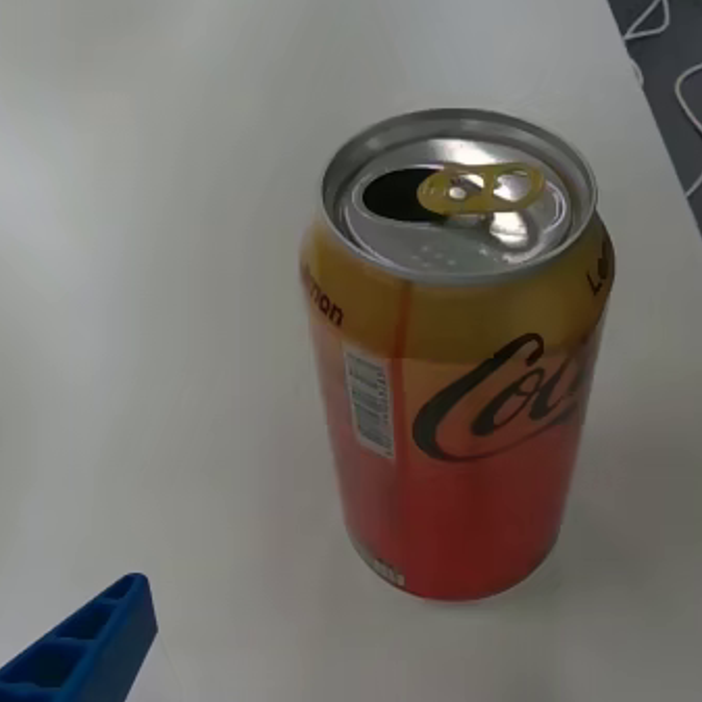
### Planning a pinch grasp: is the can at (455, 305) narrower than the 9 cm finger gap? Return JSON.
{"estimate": true}

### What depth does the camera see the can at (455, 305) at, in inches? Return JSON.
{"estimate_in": 5.9}

